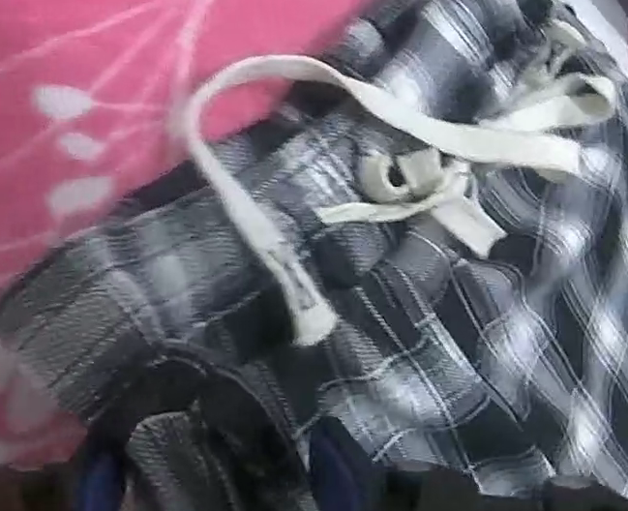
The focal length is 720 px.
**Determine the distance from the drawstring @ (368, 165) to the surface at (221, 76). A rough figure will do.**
Roughly 5 centimeters.

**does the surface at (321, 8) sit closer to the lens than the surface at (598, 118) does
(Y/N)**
Y.

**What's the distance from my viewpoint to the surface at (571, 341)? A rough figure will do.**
Roughly 29 centimeters.

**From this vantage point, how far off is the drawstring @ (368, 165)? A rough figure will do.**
Roughly 23 centimeters.

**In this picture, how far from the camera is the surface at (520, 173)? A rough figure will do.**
Roughly 29 centimeters.

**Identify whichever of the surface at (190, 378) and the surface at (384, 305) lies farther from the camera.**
The surface at (384, 305).

